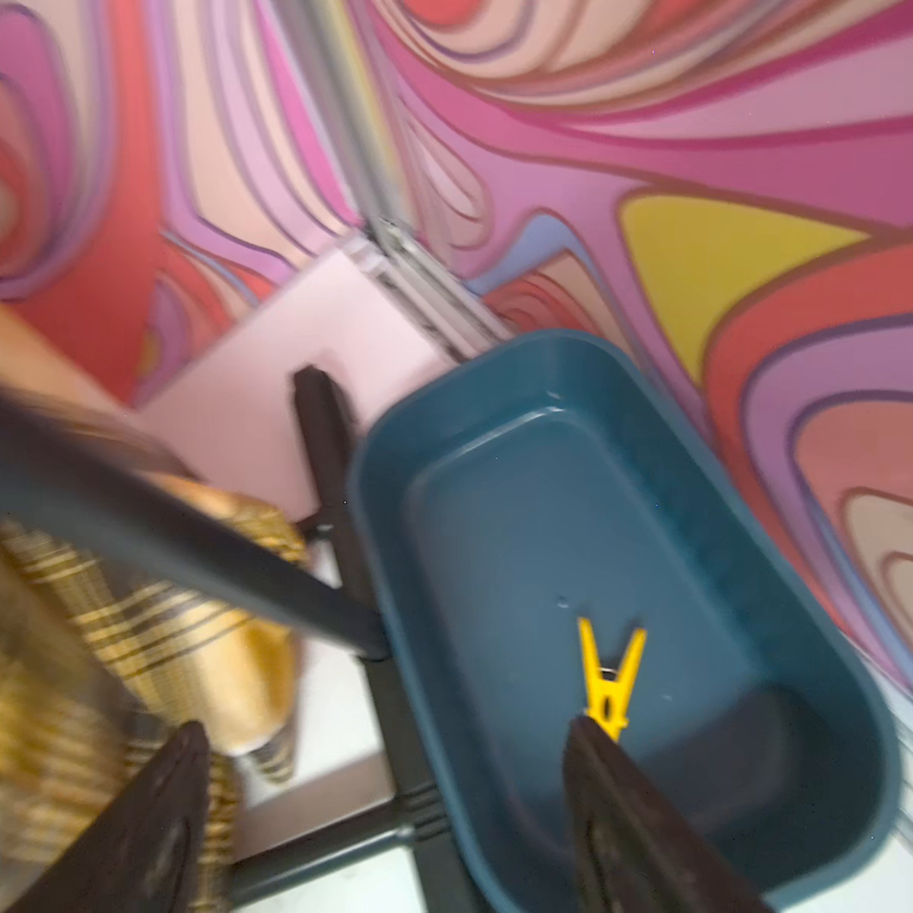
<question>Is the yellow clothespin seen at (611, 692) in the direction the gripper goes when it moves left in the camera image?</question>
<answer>no</answer>
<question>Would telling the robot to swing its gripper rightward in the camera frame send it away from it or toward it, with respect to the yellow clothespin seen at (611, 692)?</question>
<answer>toward it</answer>
